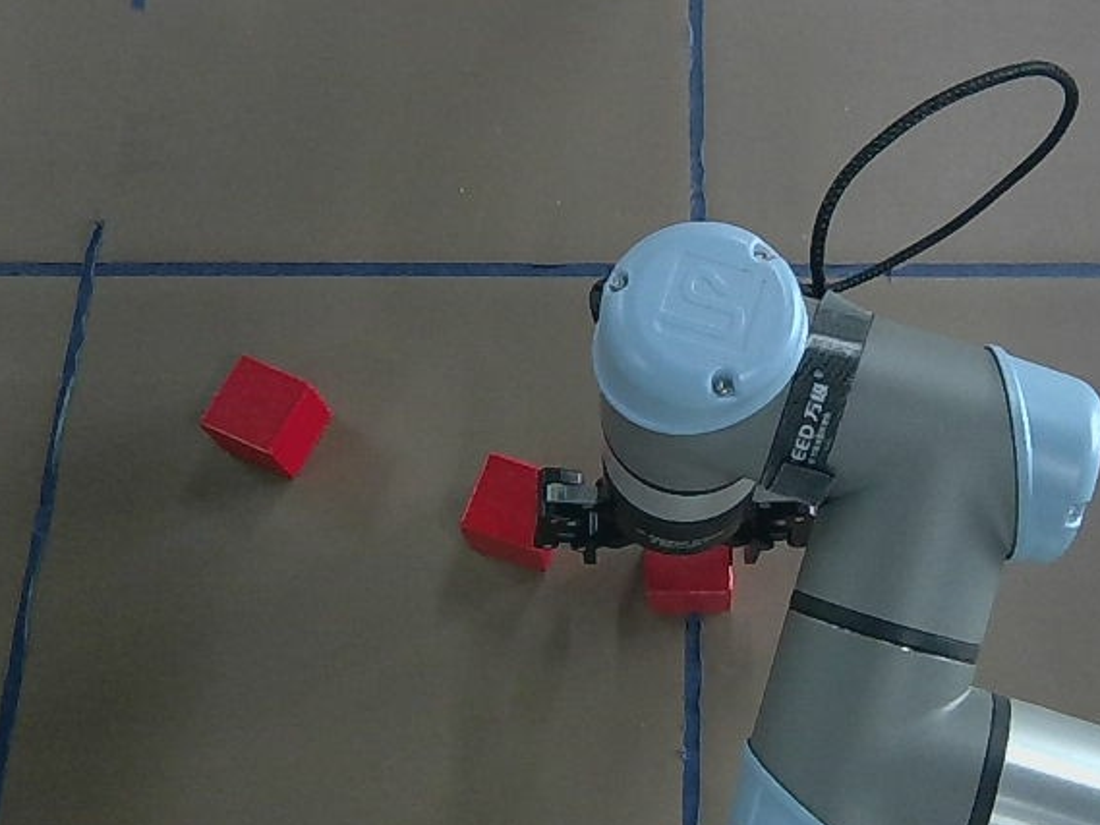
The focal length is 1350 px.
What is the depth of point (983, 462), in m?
0.49
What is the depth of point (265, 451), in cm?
81.9
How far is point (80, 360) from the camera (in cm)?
86.8
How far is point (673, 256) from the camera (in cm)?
48.5
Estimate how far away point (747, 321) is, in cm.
47.8
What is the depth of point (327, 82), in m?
0.94
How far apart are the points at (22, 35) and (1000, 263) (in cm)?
70.6
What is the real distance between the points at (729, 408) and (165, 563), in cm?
49.0
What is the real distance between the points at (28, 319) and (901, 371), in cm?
65.4
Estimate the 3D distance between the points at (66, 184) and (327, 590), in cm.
34.8
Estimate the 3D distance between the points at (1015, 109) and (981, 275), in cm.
13.3
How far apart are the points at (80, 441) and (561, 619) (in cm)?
32.7
